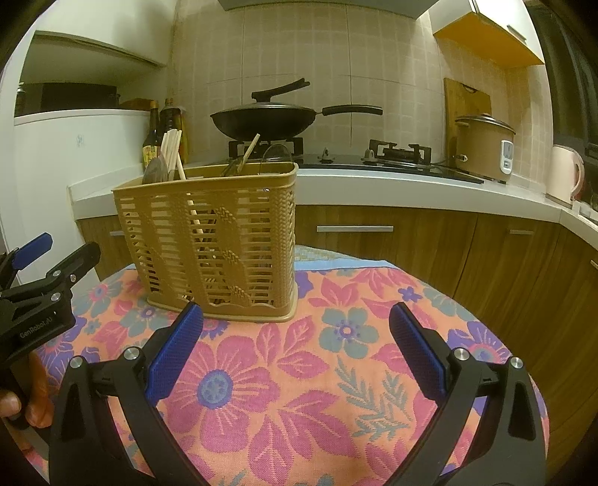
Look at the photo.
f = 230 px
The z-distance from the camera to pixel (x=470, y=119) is fifty-seven centimetres.
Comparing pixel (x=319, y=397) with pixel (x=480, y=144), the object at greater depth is pixel (x=480, y=144).
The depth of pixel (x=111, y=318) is twenty centimetres.
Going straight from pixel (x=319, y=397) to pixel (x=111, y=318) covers twenty-five centimetres.
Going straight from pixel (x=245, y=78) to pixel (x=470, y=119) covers ninety centimetres.
